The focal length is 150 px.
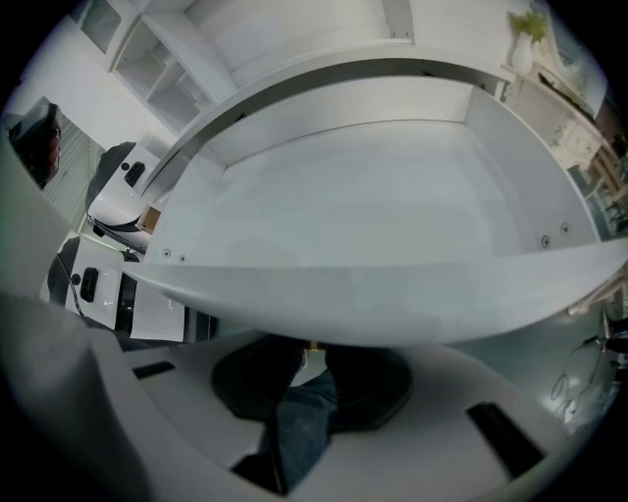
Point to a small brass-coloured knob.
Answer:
(312, 346)

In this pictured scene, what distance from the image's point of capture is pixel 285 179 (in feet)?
0.71

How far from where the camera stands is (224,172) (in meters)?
0.30

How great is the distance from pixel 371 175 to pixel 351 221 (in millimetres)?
72

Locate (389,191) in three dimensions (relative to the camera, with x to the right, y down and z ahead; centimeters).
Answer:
(8.8, -6.7, 15.5)

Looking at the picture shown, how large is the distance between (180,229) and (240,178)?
15.4cm

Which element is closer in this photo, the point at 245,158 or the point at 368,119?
the point at 368,119

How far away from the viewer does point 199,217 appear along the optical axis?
255 millimetres

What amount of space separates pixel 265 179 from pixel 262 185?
1.3cm

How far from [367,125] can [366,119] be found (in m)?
0.01

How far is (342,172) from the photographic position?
186mm

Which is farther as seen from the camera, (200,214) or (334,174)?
(200,214)

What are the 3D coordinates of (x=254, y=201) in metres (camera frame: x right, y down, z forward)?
(-0.095, -0.077, 0.222)

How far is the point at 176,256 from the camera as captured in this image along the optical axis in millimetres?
215

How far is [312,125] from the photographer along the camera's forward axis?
223mm

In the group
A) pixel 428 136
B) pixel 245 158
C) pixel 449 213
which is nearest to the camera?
pixel 449 213

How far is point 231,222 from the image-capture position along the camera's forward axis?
0.23 metres

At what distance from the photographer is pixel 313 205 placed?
18.2cm
